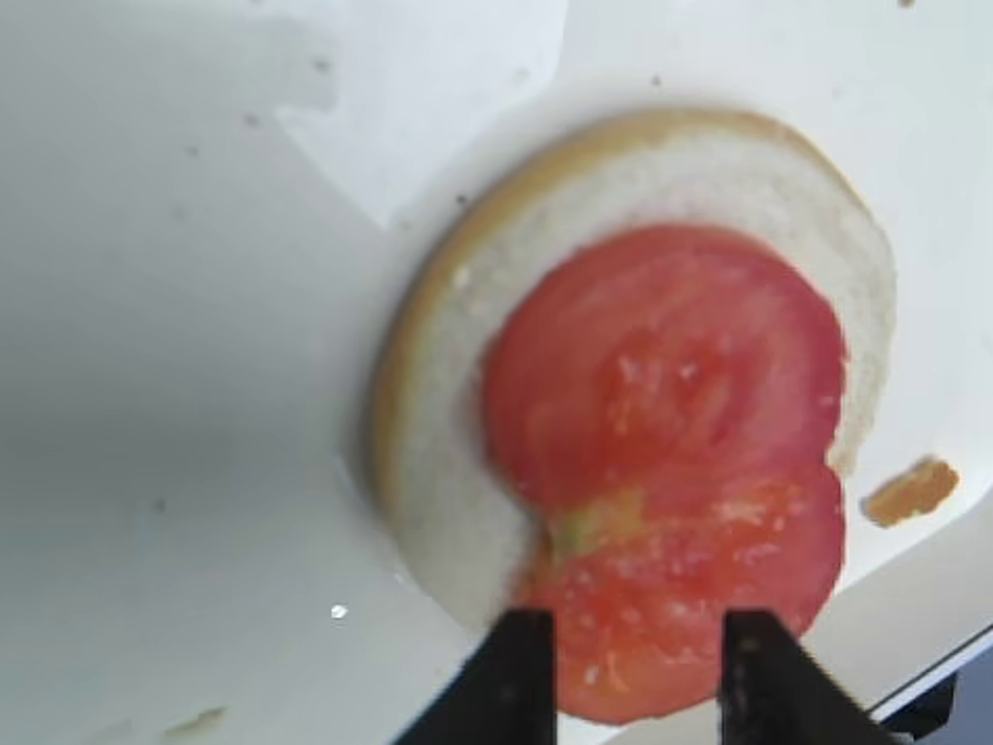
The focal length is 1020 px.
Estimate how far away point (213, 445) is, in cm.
13.9
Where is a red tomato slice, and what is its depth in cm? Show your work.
Location: (676, 349)
Opposite edges: (483, 392), (838, 324)
Apparent size = sqrt((838 - 483)^2 + (392 - 324)^2) = 361 px
Real size: about 5.4 cm
Depth = focal length * real size / apparent size = 1020 * 5.4 / 361 = 15.3 cm
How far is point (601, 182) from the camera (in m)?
0.135
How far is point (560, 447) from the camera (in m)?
0.147
